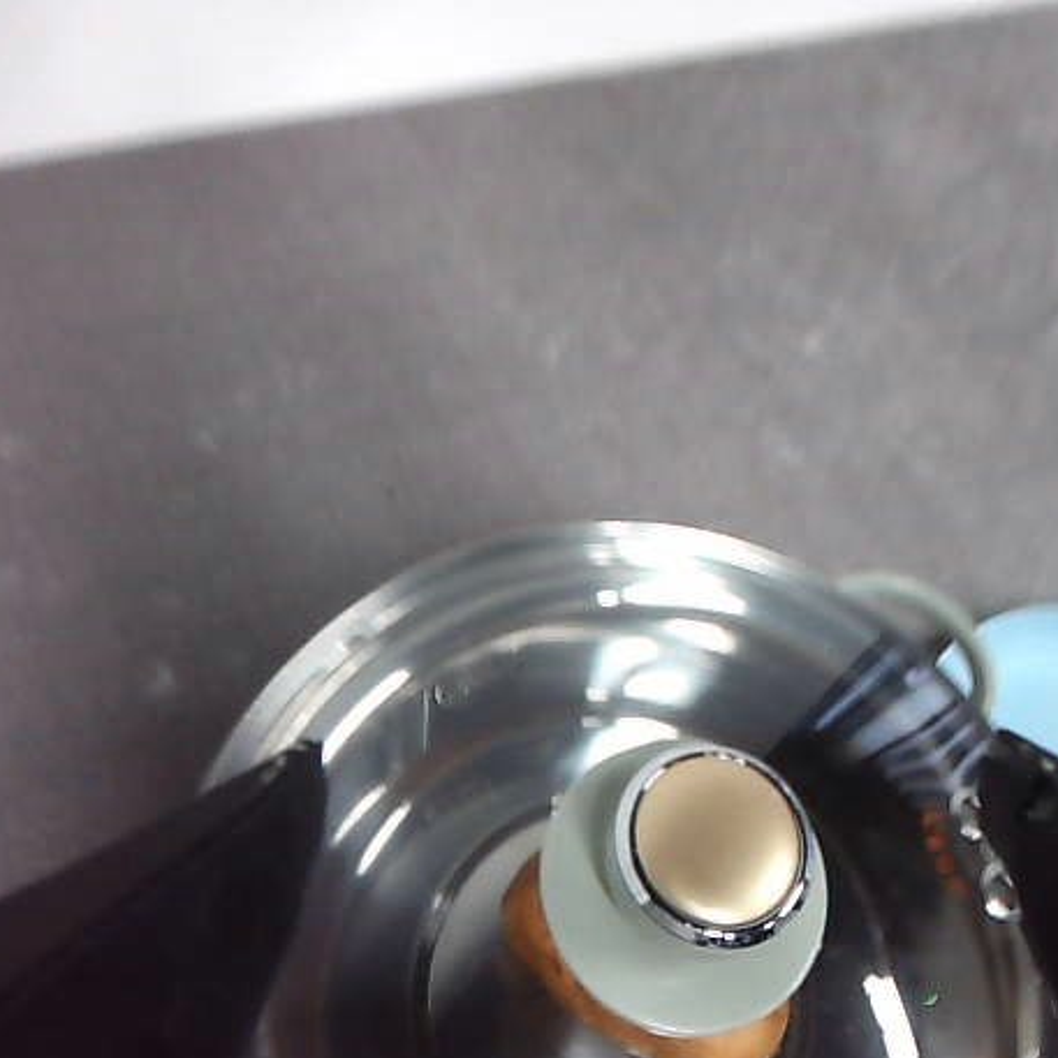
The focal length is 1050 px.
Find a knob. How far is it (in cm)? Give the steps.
Position in the image: (686, 892)
Endpoints: (684, 744), (684, 1036)
Apparent span = 1036 − 744 = 292 px
Physical span ≈ 6.3 cm
Distance from the camera = focal length × physical span / apparent span = 1050 × 6.3 / 292 = 22.7 cm
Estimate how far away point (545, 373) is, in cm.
56.6
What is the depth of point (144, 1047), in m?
0.093
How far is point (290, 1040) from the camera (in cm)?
27.3
